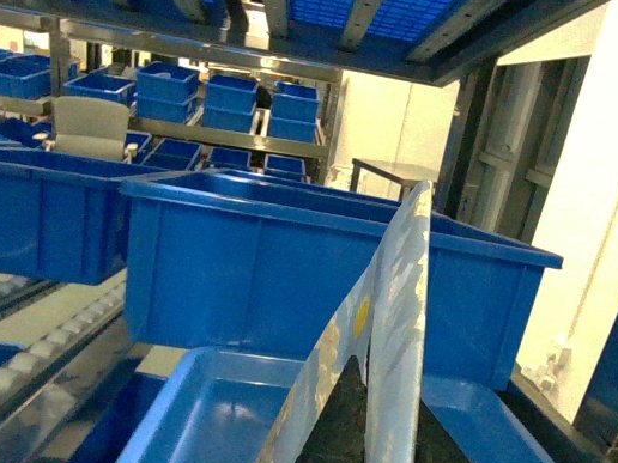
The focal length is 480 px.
Which one is closer up, the point at (551, 14) or the point at (370, 395)? The point at (370, 395) is closest.
Depth estimate for the point at (10, 304), please. [cm] The camera is 69.0 centimetres from the point at (10, 304).
How far is the point at (416, 431) from where the picture was taken in cm? Depth: 7.2 centimetres.
Checking: how far is the point at (165, 263) from my camera right now in cm? About 49.5 centimetres from the camera.
